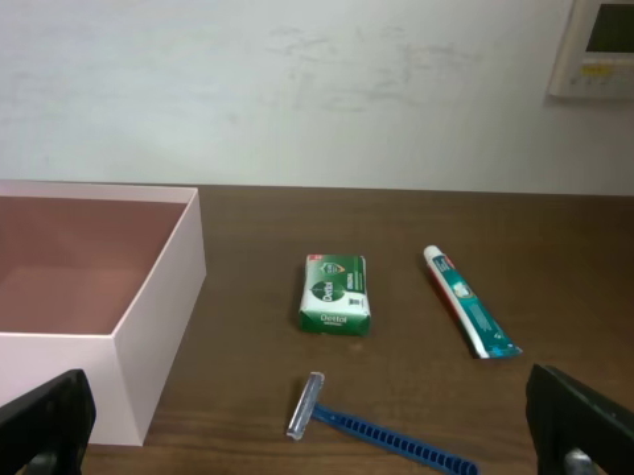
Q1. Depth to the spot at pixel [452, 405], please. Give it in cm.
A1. Depth: 30 centimetres.

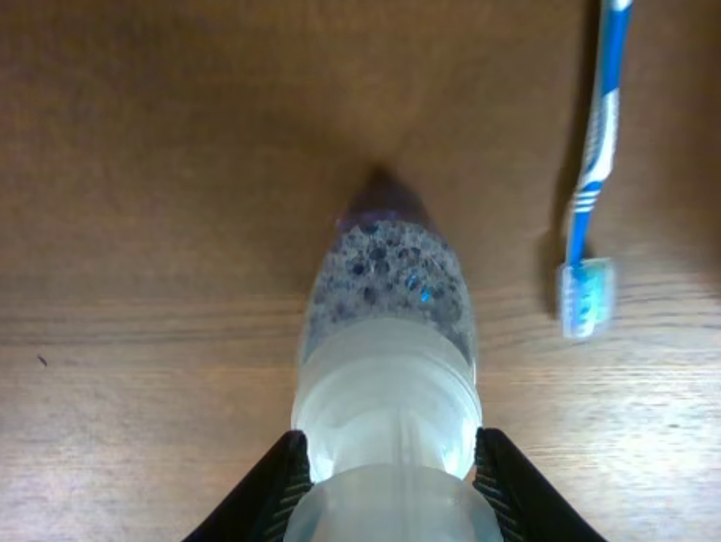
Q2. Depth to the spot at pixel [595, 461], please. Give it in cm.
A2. Depth: 27 centimetres.

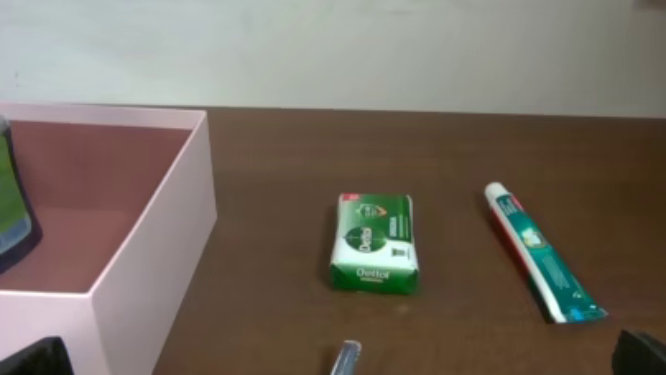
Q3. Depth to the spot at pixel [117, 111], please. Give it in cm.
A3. Depth: 38 centimetres.

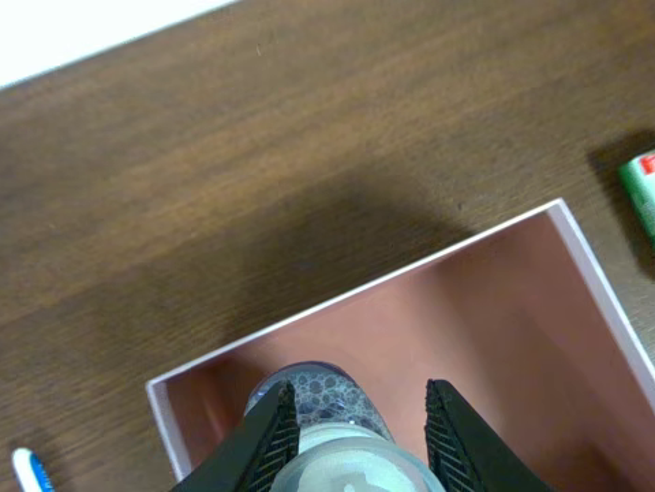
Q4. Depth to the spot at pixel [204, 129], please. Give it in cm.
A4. Depth: 30 centimetres.

